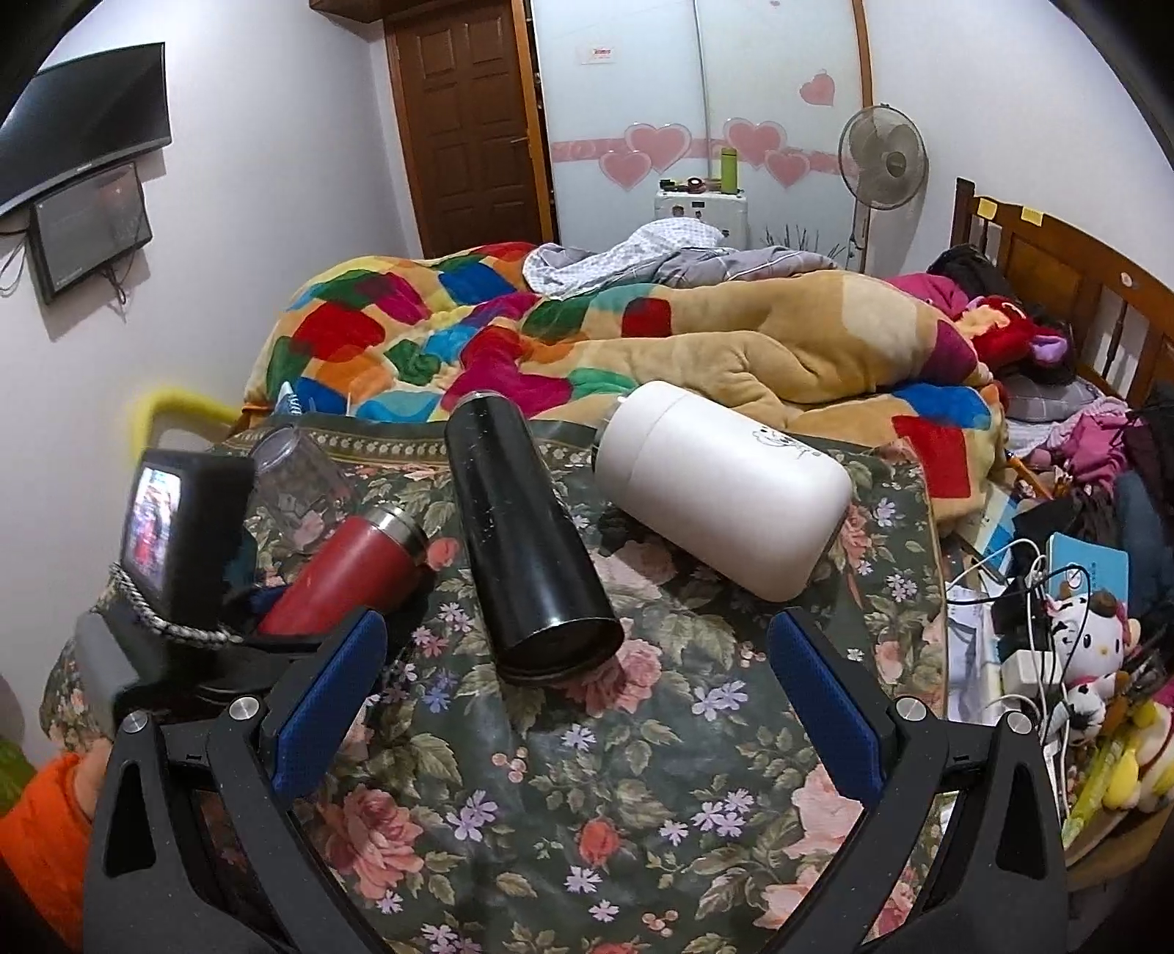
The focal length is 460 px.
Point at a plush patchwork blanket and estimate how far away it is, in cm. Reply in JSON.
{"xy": [441, 331], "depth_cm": 79.2}
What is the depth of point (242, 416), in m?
0.734
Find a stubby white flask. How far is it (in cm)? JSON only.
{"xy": [723, 489], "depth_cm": 20.7}
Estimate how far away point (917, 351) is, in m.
0.467
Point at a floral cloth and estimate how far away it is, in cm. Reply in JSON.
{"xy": [588, 808], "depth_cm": 16.8}
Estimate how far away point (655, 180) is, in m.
1.623
